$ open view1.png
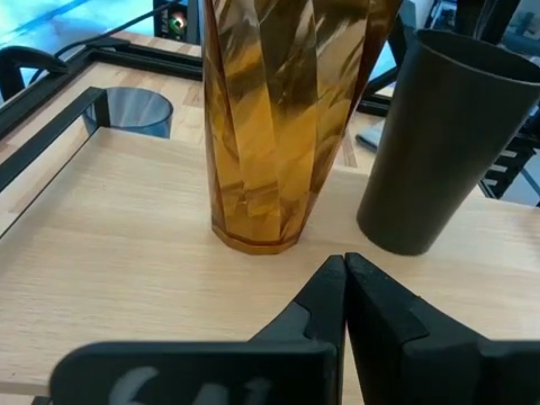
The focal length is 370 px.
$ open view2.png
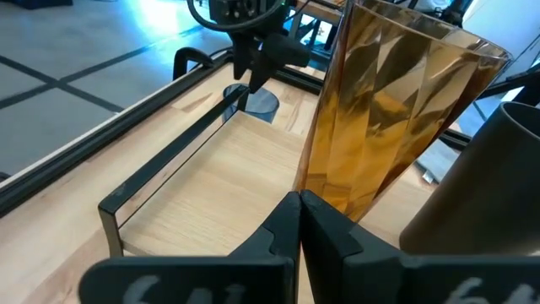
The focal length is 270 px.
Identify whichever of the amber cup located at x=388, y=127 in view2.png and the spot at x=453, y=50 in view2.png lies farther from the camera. the amber cup located at x=388, y=127 in view2.png
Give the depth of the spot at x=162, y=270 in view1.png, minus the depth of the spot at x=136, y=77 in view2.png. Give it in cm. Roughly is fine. -189 centimeters
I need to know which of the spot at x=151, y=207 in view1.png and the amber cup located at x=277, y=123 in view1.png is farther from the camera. the spot at x=151, y=207 in view1.png
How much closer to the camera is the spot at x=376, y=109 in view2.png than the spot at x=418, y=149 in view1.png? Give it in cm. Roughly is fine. 4 centimeters
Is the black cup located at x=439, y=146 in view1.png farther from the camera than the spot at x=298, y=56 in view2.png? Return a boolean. false
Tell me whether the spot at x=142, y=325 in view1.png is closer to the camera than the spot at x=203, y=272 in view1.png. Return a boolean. true
